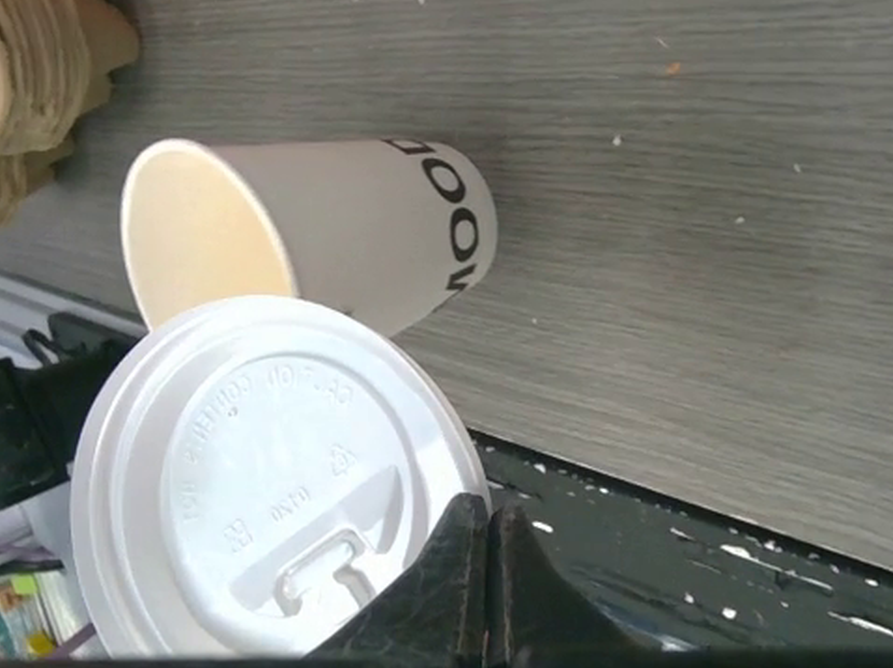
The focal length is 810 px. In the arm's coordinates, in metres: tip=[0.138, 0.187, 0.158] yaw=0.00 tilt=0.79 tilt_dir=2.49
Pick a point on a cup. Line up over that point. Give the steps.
Cup: at (342, 224)
Going straight down, the gripper lands at: (790, 321)
Offset right in the image ≈ -0.107 m
Offset up in the image ≈ 0.030 m
Image right, in the arm's axes = (cos(yaw), sin(yaw)) = (cos(0.00), sin(0.00)) = (1.000, 0.000)
Image up, in the arm's axes = (-sin(yaw), cos(yaw)) = (0.000, 1.000)
Move = offset right × image right + offset up × image up = -0.107 × (1.000, 0.000) + 0.030 × (0.000, 1.000) = (-0.107, 0.030) m
New position = tip + move = (0.138, 0.187) + (-0.107, 0.030) = (0.031, 0.217) m
Distance to move = √((-0.107)² + 0.030²) = 0.111 m
Already lined up (within 0.02 m)? 0.111 ≥ 0.02, so no
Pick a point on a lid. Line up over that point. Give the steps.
Lid: at (275, 458)
Going straight down, the gripper lands at: (790, 321)
Offset right in the image ≈ -0.044 m
Offset up in the image ≈ 0.004 m
Image right, in the arm's axes = (cos(yaw), sin(yaw)) = (cos(0.00), sin(0.00)) = (1.000, 0.000)
Image up, in the arm's axes = (-sin(yaw), cos(yaw)) = (0.000, 1.000)
Move = offset right × image right + offset up × image up = -0.044 × (1.000, 0.000) + 0.004 × (0.000, 1.000) = (-0.044, 0.004) m
New position = tip + move = (0.138, 0.187) + (-0.044, 0.004) = (0.094, 0.191) m
Distance to move = √((-0.044)² + 0.004²) = 0.044 m
Already lined up (within 0.02 m)? 0.044 ≥ 0.02, so no
